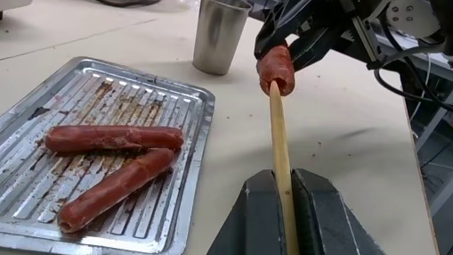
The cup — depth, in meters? 0.398
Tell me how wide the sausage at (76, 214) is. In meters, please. 0.016
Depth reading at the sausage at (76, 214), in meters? 0.184
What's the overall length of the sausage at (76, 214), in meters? 0.085
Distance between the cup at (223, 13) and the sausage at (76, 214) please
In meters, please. 0.297
